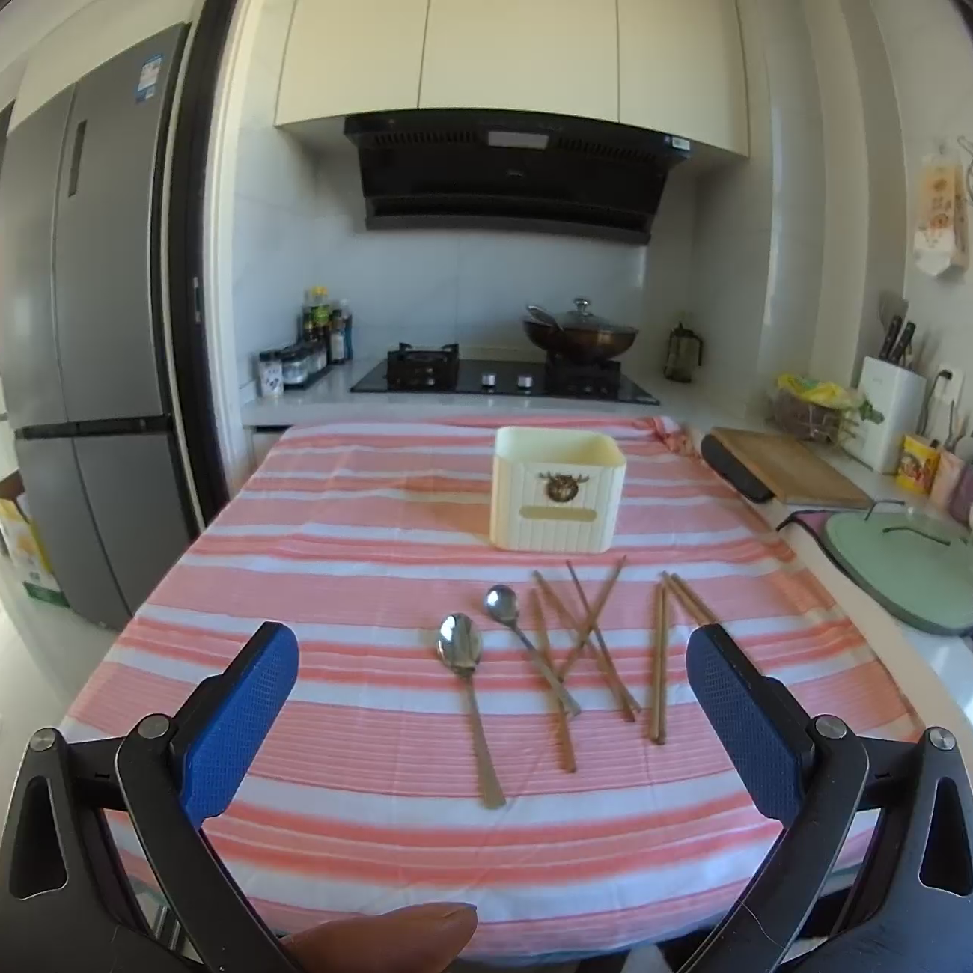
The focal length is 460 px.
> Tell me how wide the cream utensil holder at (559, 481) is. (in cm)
To fit around the cream utensil holder at (559, 481), the fingers should spread 15.7 cm.
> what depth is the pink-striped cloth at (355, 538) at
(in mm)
Relative to the camera, the pink-striped cloth at (355, 538) sits at a depth of 592 mm.
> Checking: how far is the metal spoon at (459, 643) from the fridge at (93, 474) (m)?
The vector from the metal spoon at (459, 643) to the fridge at (93, 474) has a length of 1.244 m.
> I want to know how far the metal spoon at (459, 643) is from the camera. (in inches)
The range from the camera to the metal spoon at (459, 643) is 16.3 in.
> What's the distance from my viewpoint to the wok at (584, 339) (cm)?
Looking through the camera, the wok at (584, 339) is about 108.4 cm away.
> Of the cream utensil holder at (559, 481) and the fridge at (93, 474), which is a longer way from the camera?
Out of the cream utensil holder at (559, 481) and the fridge at (93, 474), the one further from the camera is the fridge.
